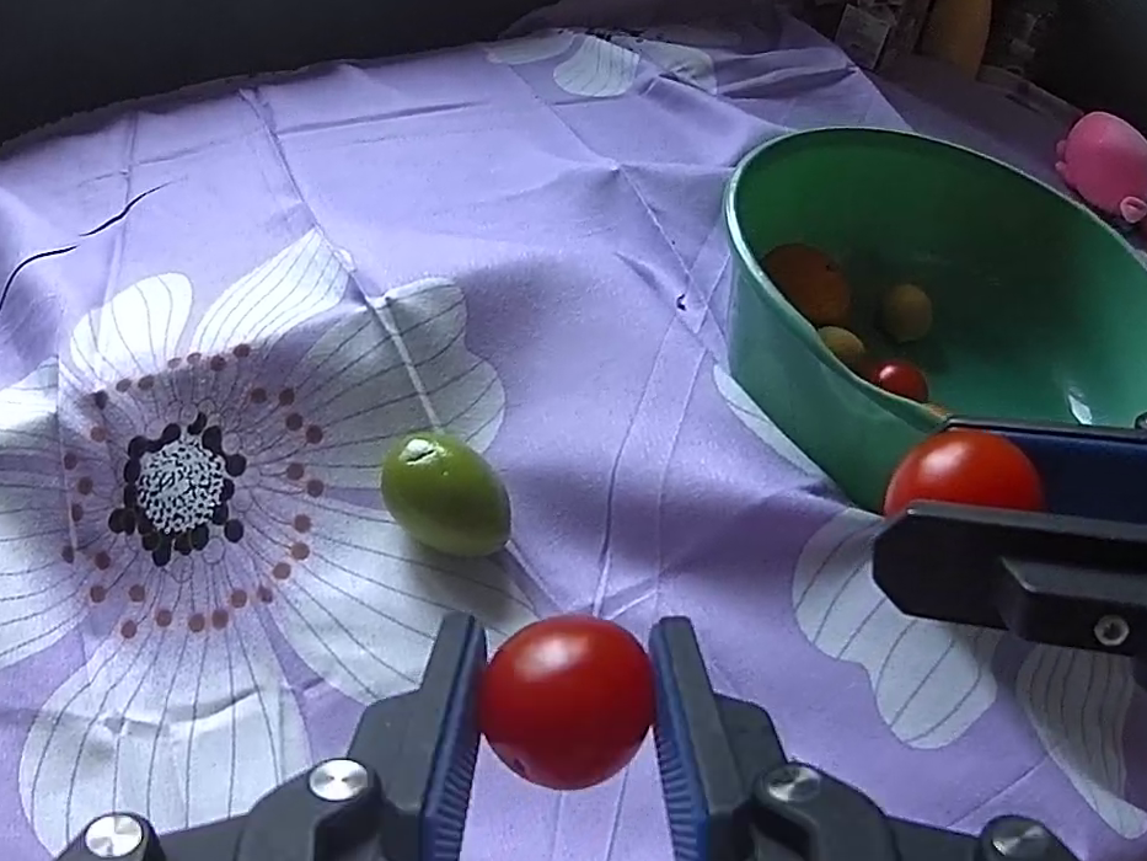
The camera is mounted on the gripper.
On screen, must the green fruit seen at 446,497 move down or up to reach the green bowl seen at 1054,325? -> up
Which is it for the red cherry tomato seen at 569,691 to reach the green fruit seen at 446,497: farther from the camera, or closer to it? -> farther
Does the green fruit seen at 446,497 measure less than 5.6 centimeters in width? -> Yes
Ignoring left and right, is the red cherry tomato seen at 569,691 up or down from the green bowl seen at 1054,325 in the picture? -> down
